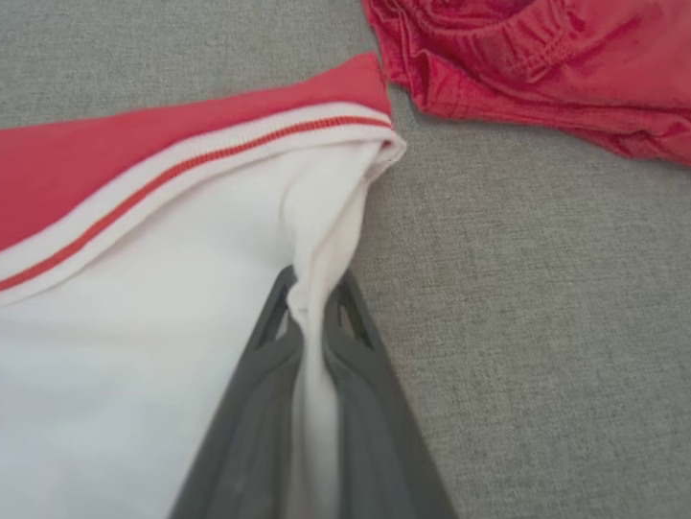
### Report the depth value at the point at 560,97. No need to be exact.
0.17 meters or so.

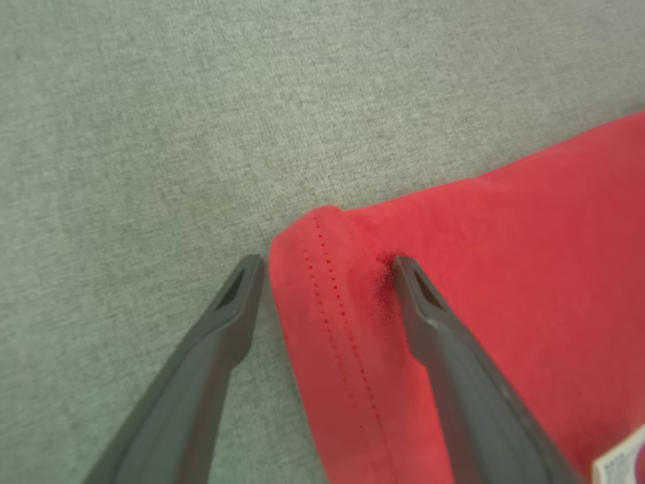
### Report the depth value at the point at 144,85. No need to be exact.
0.11 meters or so.

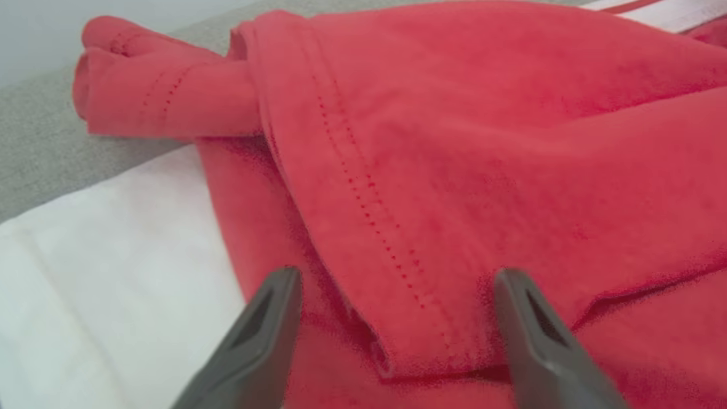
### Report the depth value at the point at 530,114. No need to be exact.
0.14 meters or so.

